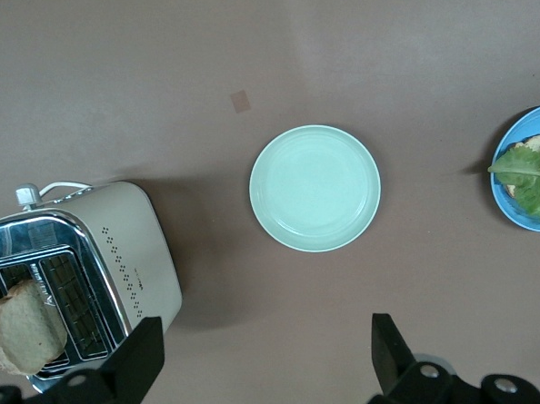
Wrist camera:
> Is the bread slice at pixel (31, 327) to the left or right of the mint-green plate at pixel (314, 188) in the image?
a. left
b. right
a.
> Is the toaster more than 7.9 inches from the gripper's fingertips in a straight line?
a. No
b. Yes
b.
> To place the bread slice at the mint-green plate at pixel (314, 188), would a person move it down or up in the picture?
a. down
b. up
b.
